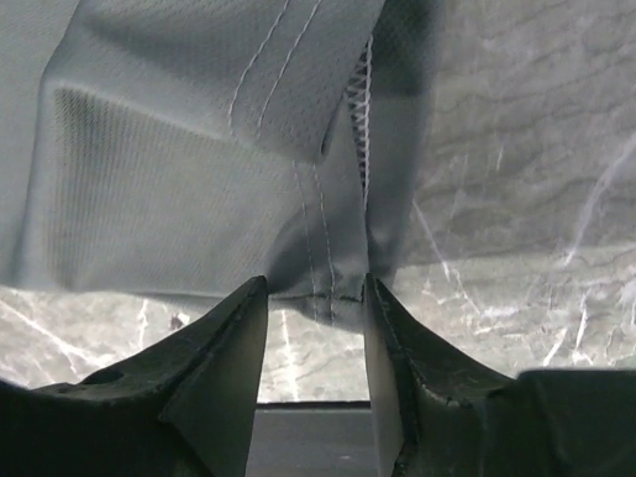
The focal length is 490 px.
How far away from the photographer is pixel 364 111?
117mm

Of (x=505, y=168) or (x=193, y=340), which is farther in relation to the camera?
(x=505, y=168)

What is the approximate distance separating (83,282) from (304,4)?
141mm

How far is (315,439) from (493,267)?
0.541 feet

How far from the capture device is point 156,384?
71 mm

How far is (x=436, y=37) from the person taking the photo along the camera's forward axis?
10.1cm

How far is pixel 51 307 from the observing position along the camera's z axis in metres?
0.226

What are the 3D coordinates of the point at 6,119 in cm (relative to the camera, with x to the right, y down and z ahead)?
(-9.3, -3.6, 14.6)

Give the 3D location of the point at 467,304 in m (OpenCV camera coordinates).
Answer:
(0.050, 0.022, 0.162)

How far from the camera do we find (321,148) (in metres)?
0.114

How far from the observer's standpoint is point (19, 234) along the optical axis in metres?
0.184

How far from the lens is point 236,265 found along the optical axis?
169 millimetres

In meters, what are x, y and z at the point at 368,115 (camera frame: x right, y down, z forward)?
(0.012, -0.030, 0.118)

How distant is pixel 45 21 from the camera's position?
0.119 m

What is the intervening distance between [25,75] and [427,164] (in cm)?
11.2

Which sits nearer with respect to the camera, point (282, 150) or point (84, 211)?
point (282, 150)

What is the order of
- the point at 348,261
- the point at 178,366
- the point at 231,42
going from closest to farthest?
the point at 178,366 → the point at 231,42 → the point at 348,261

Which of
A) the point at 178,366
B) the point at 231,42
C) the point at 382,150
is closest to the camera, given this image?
the point at 178,366

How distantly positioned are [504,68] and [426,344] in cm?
6.1

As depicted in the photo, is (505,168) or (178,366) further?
(505,168)

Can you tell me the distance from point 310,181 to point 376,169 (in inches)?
0.75

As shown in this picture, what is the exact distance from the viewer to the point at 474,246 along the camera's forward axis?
0.466 feet

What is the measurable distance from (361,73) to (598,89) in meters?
0.052
